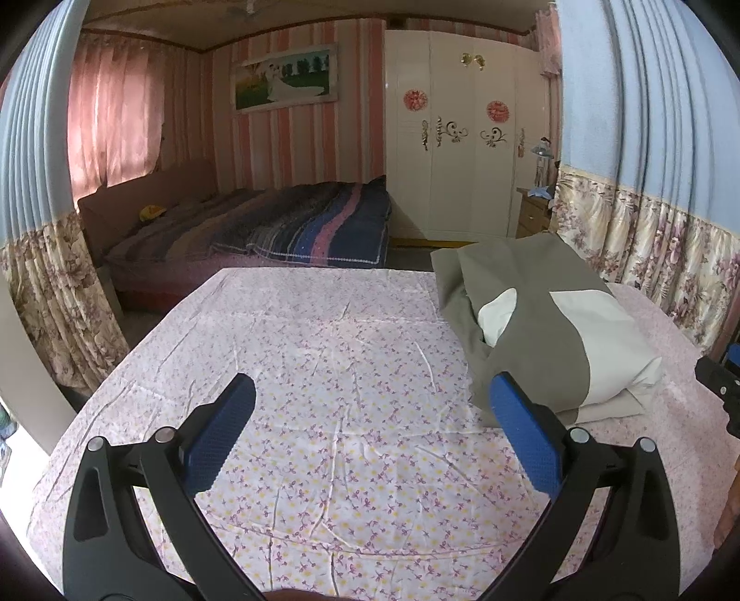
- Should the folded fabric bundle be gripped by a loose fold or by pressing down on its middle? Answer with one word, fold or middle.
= Fold
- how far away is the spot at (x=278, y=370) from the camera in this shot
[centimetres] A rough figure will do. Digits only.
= 33
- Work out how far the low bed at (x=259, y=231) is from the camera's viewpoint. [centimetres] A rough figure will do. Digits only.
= 144
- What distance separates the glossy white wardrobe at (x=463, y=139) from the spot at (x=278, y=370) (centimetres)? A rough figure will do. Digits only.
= 260
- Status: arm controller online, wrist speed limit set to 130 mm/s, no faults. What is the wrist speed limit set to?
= 130 mm/s
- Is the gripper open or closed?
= It is open.
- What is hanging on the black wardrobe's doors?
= The wardrobe is white, with round red decorations.
